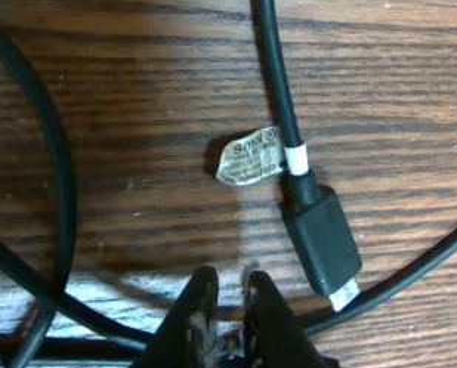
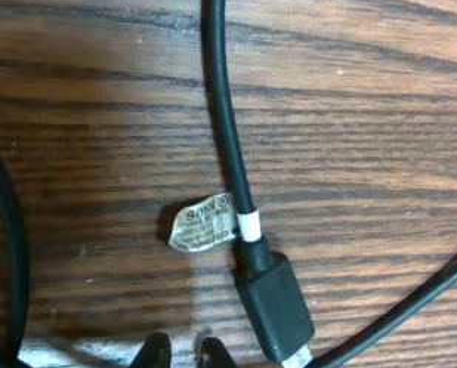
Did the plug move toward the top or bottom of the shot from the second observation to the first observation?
Top.
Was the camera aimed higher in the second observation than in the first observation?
Yes.
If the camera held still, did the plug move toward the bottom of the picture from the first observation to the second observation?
Yes.
